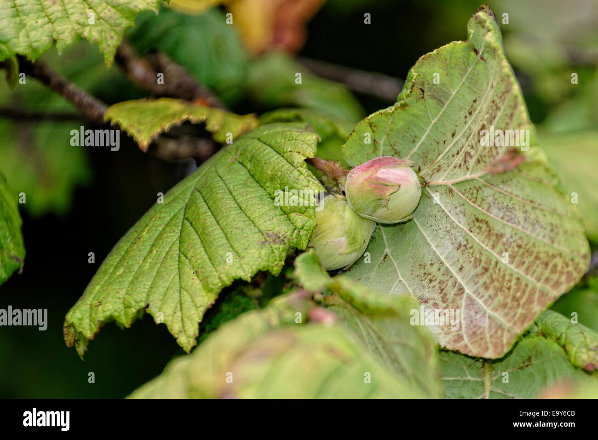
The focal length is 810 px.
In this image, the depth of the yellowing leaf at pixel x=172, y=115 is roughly 0.22 meters.
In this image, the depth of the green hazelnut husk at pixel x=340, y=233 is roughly 0.19 meters.
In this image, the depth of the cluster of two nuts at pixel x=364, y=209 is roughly 0.19 meters.
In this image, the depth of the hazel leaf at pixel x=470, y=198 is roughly 0.19 meters.
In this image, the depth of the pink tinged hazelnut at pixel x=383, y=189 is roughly 0.19 meters.
